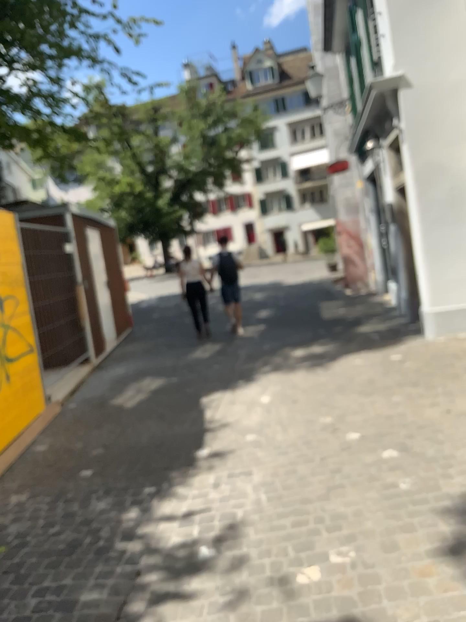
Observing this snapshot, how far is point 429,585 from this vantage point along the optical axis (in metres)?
2.02

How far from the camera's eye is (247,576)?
92.3 inches

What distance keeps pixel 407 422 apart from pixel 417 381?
943mm

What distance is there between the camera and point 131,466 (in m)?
3.90

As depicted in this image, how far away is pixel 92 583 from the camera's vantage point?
254cm

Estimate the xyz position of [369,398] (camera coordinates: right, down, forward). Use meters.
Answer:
(1.12, 0.74, 4.33)

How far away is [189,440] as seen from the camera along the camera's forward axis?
14.1 ft

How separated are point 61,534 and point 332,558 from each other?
1.62 meters

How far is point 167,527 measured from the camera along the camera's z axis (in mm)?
2924

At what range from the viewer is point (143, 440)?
4457 millimetres

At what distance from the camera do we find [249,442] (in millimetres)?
3986

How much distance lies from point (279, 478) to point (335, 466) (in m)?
0.35

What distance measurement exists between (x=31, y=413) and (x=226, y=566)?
3136 mm

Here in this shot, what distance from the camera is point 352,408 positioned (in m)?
4.19

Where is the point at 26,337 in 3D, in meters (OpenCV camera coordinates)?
(-1.97, 0.27, 4.99)

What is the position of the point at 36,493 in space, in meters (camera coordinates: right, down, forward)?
(-1.36, 1.27, 3.62)
